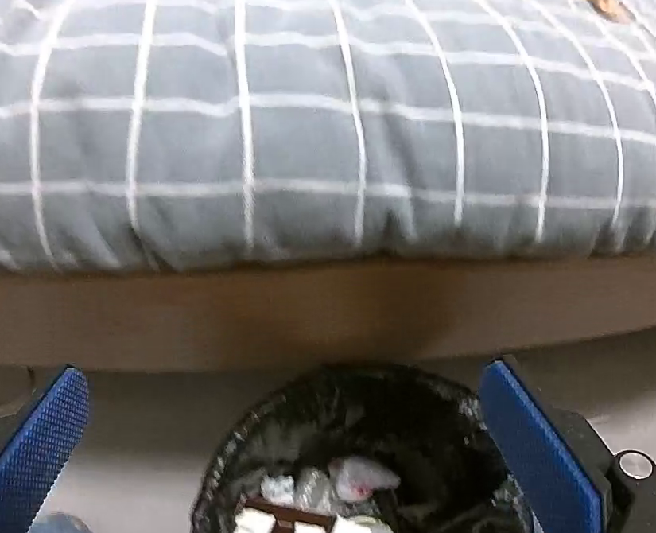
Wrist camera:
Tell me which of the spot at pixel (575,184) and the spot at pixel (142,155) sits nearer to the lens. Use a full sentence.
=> Of the spot at pixel (575,184) and the spot at pixel (142,155), the camera is closer to the spot at pixel (142,155).
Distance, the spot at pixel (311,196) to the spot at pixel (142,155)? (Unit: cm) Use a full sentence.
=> Going straight from the spot at pixel (311,196) to the spot at pixel (142,155) covers 7.2 centimetres.
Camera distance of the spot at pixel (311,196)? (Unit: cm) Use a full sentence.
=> The camera is separated from the spot at pixel (311,196) by 20.3 centimetres.
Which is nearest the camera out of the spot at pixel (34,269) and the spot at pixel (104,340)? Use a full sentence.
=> Between the spot at pixel (34,269) and the spot at pixel (104,340), the one closer to the camera is the spot at pixel (34,269).
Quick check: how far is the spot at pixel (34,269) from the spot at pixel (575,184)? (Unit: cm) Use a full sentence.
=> Between the spot at pixel (34,269) and the spot at pixel (575,184), the distance is 27.2 centimetres.
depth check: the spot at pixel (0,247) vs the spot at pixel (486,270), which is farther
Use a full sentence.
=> Depth comparison of the spot at pixel (0,247) and the spot at pixel (486,270): the farther is the spot at pixel (486,270).
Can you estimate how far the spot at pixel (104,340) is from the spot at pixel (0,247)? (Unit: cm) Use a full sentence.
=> From the spot at pixel (0,247) to the spot at pixel (104,340) it is 14.6 centimetres.
